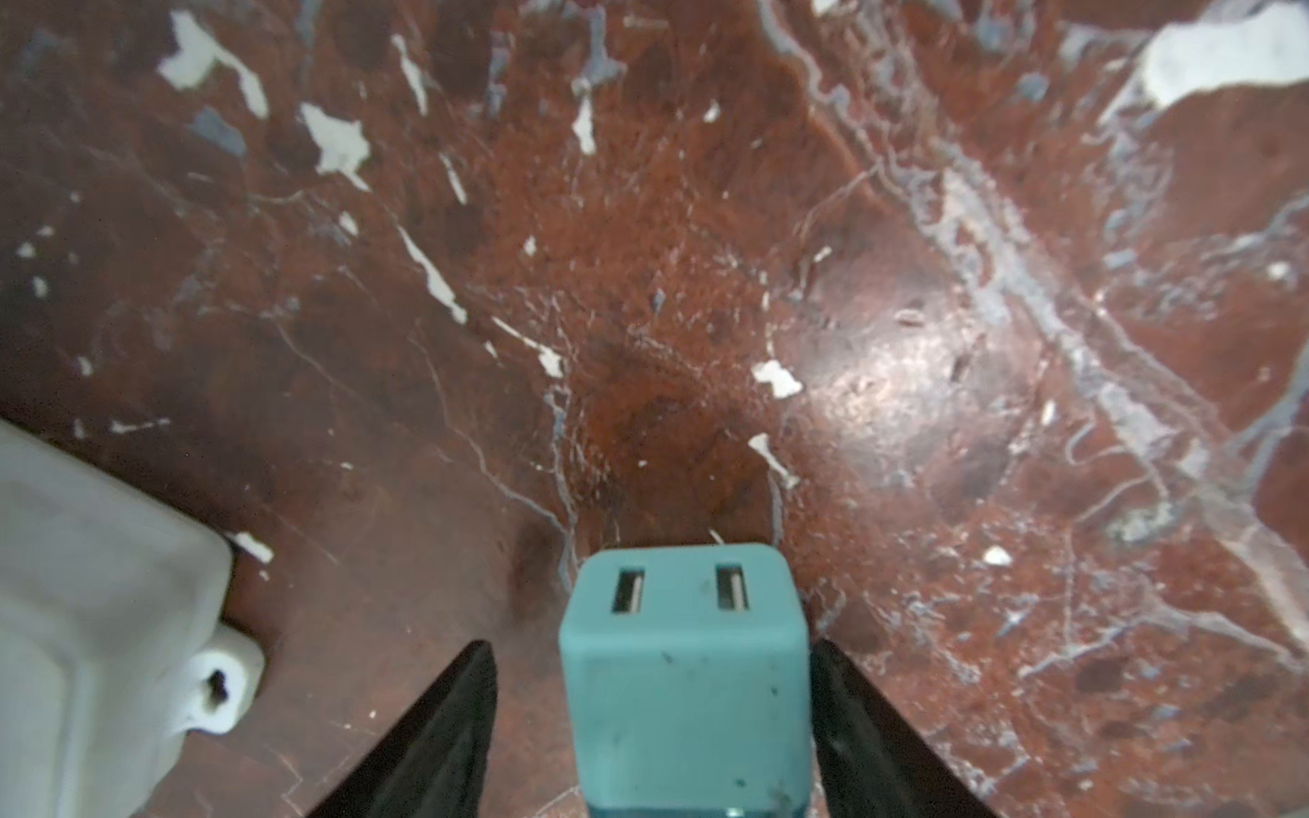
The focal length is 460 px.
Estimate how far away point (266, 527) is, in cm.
10.0
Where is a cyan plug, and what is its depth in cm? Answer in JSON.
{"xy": [684, 637], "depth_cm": 7.1}
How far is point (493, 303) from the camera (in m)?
0.081
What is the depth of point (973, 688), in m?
0.100
